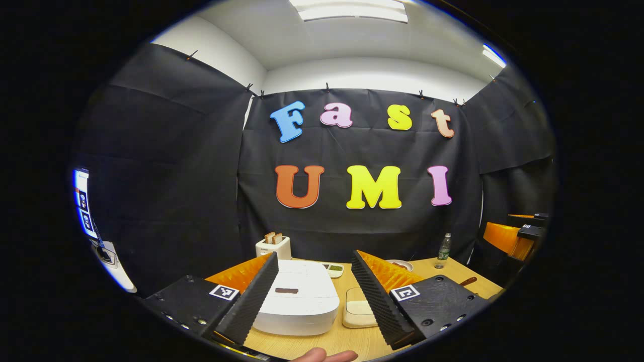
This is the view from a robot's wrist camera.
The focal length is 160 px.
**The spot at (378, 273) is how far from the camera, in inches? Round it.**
4

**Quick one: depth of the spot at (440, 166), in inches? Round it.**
33

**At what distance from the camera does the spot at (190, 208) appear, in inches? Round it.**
25

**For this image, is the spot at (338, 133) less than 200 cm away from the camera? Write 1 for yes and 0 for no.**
1

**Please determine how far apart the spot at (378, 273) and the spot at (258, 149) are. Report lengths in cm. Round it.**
106

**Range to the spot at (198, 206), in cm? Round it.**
69

